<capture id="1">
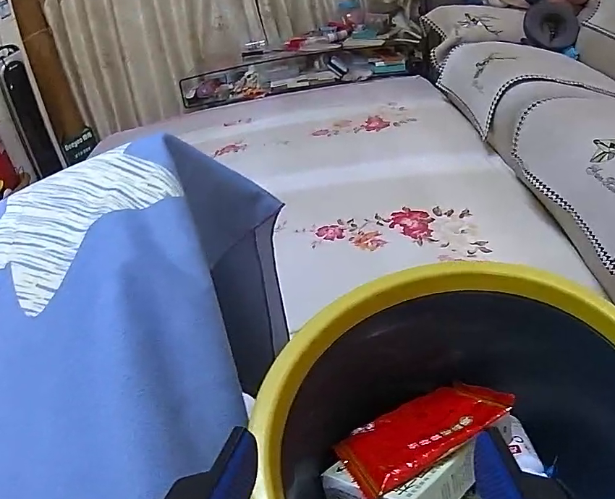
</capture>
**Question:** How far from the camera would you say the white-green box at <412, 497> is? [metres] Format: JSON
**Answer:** {"answer_m": 0.21}

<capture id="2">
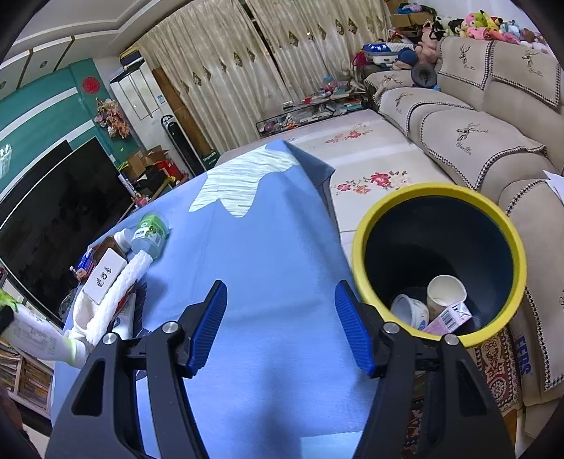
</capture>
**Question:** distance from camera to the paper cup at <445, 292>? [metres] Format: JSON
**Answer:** {"answer_m": 0.30}

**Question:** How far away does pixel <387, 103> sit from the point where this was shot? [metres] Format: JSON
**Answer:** {"answer_m": 1.39}

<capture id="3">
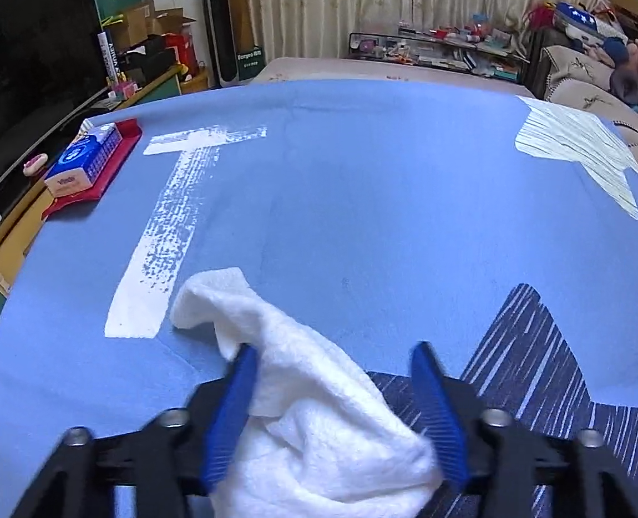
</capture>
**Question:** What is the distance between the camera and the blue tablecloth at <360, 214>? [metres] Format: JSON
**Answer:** {"answer_m": 0.21}

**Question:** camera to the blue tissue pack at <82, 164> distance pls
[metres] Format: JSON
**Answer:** {"answer_m": 0.23}

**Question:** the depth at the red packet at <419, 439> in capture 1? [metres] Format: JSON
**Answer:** {"answer_m": 0.25}

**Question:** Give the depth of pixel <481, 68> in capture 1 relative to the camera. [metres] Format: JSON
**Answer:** {"answer_m": 1.43}

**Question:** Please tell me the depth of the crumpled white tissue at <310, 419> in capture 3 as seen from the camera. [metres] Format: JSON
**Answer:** {"answer_m": 0.10}

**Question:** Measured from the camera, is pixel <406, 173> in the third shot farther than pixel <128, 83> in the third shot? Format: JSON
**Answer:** {"answer": false}

